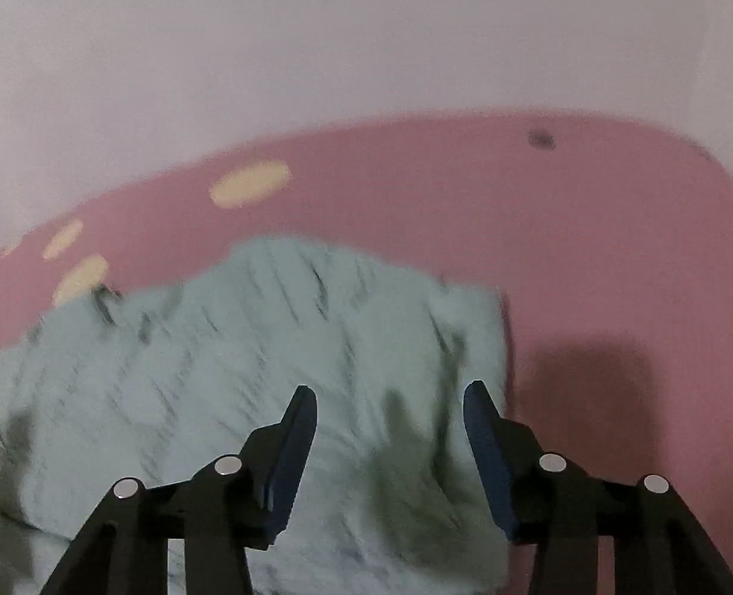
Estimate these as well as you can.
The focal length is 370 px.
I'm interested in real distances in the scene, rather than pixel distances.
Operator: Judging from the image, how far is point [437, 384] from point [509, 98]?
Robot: 53.2 cm
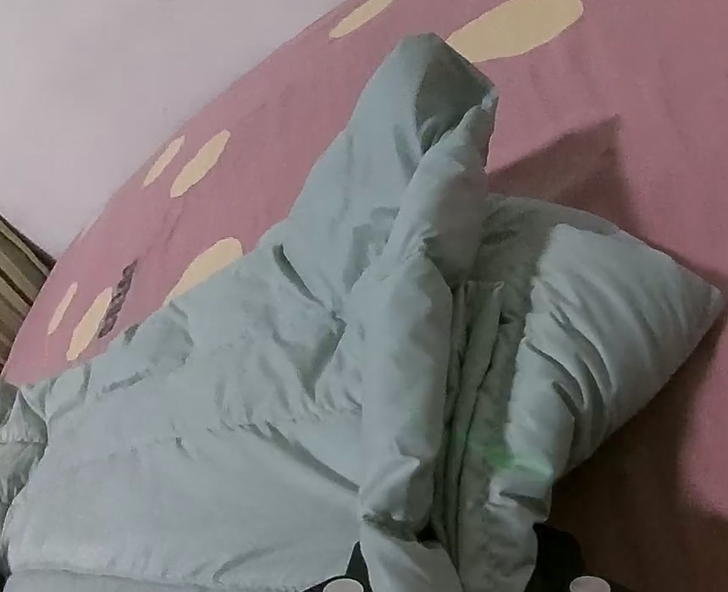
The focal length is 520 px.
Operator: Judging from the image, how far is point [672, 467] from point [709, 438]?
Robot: 1.3 cm
